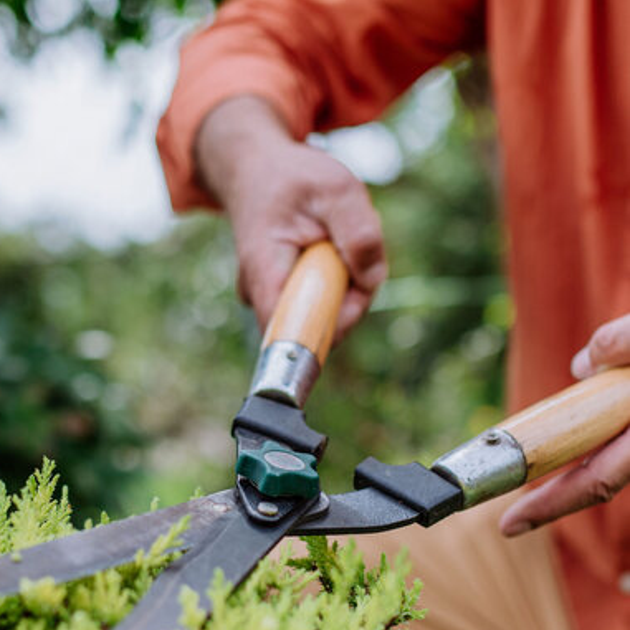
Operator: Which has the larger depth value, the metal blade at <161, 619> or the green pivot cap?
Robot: The green pivot cap.
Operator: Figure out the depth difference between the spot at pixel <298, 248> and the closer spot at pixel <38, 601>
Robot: 30.5 cm.
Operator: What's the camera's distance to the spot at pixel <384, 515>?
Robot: 71.0 cm.
